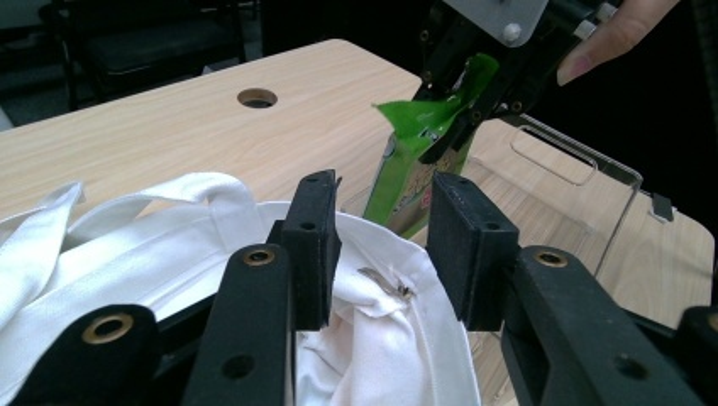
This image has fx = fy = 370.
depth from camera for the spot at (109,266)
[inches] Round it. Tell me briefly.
In camera coordinates, the spot at (109,266) has a depth of 7 in.
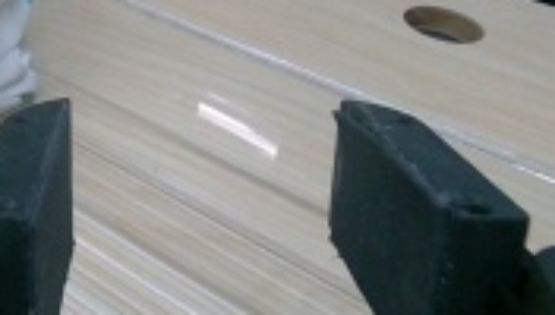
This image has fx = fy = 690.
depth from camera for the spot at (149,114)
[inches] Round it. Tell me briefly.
In camera coordinates, the spot at (149,114) has a depth of 13 in.
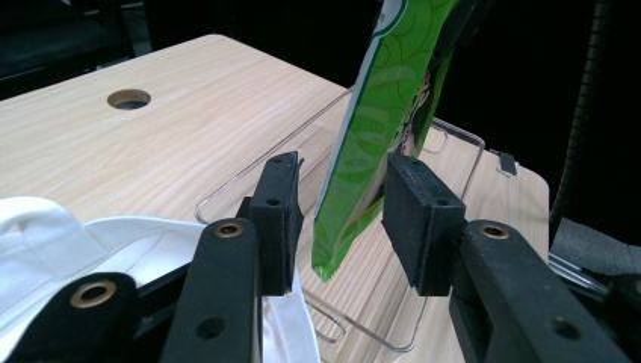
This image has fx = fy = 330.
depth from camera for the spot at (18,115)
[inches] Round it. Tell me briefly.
In camera coordinates, the spot at (18,115) has a depth of 14 in.
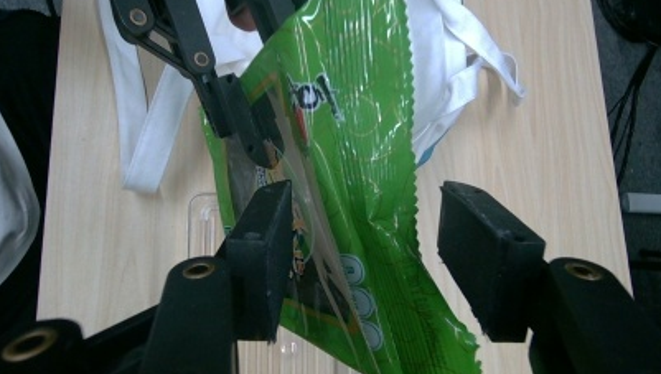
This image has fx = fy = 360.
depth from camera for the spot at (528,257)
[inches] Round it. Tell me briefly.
In camera coordinates, the spot at (528,257) has a depth of 3 in.
